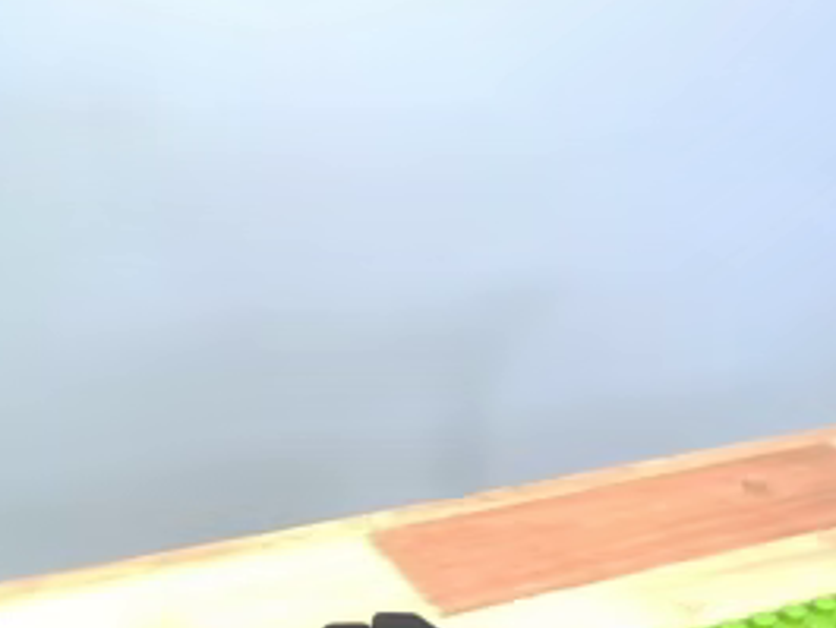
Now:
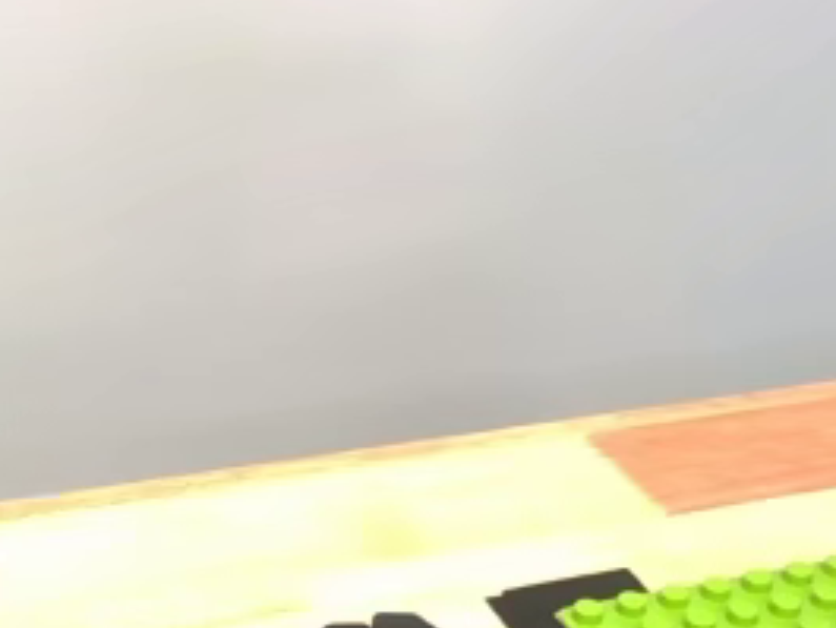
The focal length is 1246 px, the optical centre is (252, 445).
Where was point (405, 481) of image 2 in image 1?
[193, 588]
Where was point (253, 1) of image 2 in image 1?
[42, 83]
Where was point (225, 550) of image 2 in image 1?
out of view
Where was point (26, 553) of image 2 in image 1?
out of view
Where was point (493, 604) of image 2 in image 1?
out of view
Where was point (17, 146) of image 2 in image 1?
out of view
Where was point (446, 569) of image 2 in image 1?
out of view
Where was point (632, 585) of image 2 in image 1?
out of view
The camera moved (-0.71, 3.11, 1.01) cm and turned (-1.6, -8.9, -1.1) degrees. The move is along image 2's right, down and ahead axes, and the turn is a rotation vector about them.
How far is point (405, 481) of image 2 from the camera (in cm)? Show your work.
In image 1: (193, 588)
Lens distortion: small
Without the rotation = (193, 588) rotated by (1.6, 8.9, 1.1) degrees = (385, 554)
Parallax in y = 554 - 481 = 73 px
Pixels from centre = 554 - 445 = 109 px
Depth = (focal length × move down - pixels from centre × move ahead) / parallax = (1246 × 3.11 - 109 × 1.01) / 73 = (3875.06 - 110.09) / 73 = 3764.97 / 73 = 51.6 cm
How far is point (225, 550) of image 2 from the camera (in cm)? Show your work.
In image 1: out of view, so can't triangulate
Estimated depth ≈ 46.2 cm
